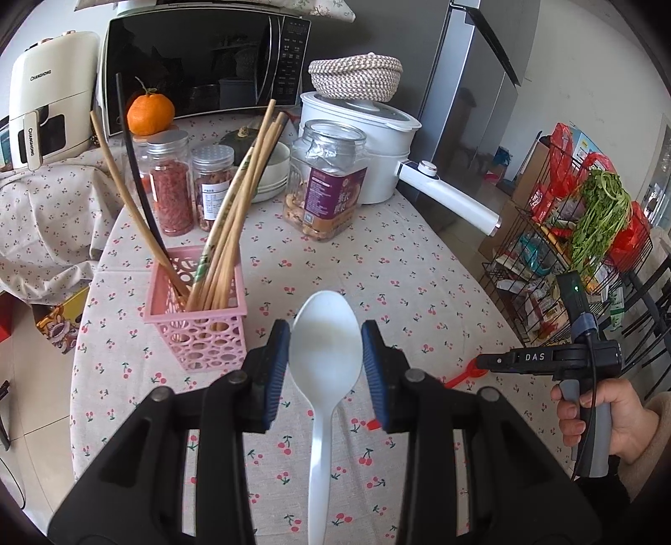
* **the white plastic spoon at 325,361 camera range:** 4.7 in
* **viewer distance to the pink perforated plastic holder at 197,319:** 6.1 in
* **measured depth of pixel 125,281:** 10.2 in
* **the white plastic spoon at 325,361–pixel 423,77 distance:** 24.9 in
* **estimated depth of pixel 423,77:** 17.9 in
* **camera depth of pixel 538,276:** 16.7 in
* **distance camera to pixel 471,148:** 27.3 in
* **pixel 411,217 camera depth:** 19.5 in
